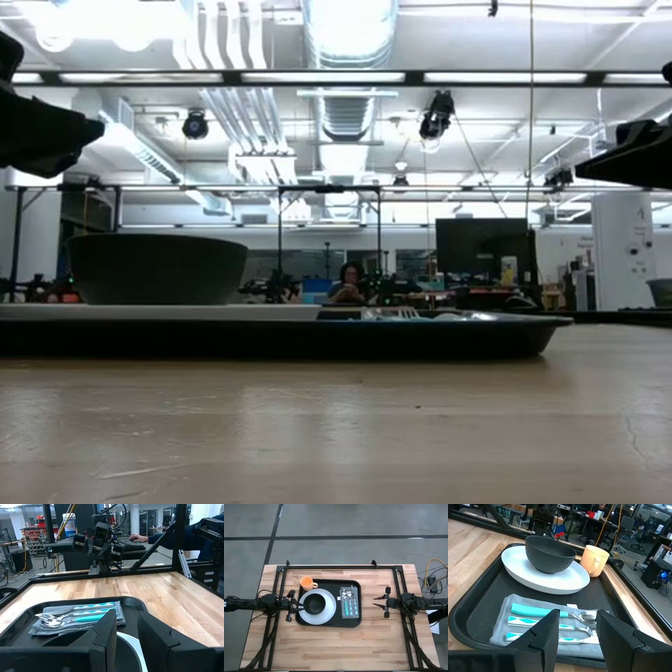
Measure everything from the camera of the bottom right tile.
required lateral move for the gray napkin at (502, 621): Left.
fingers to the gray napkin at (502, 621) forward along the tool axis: 5.7 in.
